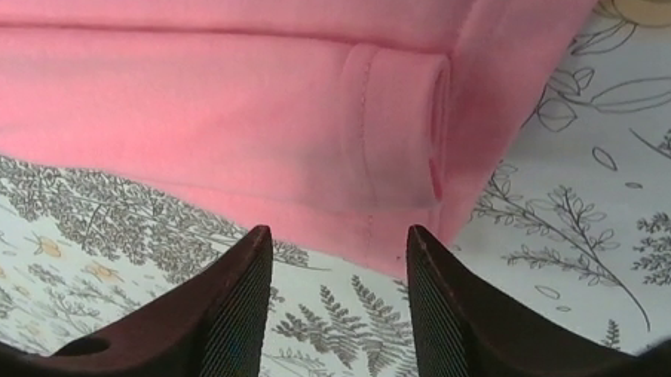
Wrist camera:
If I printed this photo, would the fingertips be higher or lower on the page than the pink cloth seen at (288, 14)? lower
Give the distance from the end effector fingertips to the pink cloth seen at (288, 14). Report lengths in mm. 58 millimeters
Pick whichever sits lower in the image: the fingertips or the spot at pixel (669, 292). the spot at pixel (669, 292)
